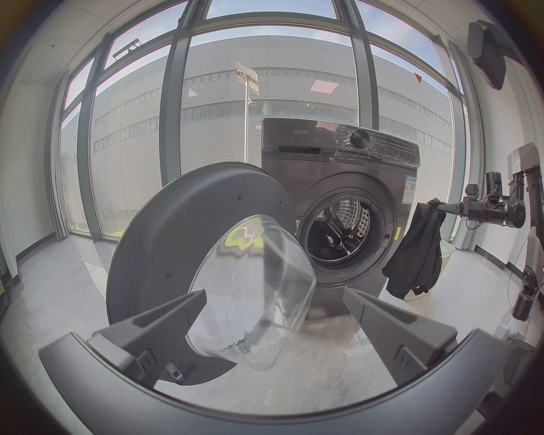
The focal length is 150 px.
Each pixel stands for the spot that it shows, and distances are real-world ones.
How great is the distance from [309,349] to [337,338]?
0.476ft

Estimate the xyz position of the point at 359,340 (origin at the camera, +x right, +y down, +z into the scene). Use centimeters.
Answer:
(39.6, 56.0, 47.9)

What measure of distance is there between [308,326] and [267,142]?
30.59 inches

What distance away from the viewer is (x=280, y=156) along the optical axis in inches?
15.48

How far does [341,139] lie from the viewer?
371 mm

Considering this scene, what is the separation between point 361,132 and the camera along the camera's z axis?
0.357m

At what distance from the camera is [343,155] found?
1.270 ft

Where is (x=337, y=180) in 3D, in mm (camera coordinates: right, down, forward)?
(203, -115, 424)

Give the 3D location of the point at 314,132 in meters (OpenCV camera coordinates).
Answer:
(0.120, -0.237, 0.369)

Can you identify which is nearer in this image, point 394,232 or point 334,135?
point 334,135

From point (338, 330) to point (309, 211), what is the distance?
1.946 feet

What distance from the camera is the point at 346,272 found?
53.7 centimetres

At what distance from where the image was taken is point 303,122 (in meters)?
0.366

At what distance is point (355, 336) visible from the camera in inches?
19.89

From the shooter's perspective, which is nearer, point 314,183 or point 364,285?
point 314,183

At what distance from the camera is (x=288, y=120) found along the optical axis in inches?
14.36

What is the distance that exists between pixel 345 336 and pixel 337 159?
73.7cm

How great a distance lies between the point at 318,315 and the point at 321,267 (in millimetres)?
293

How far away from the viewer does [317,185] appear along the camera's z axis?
42.9 cm

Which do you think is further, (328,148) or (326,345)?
(326,345)

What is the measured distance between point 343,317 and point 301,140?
81.6 cm
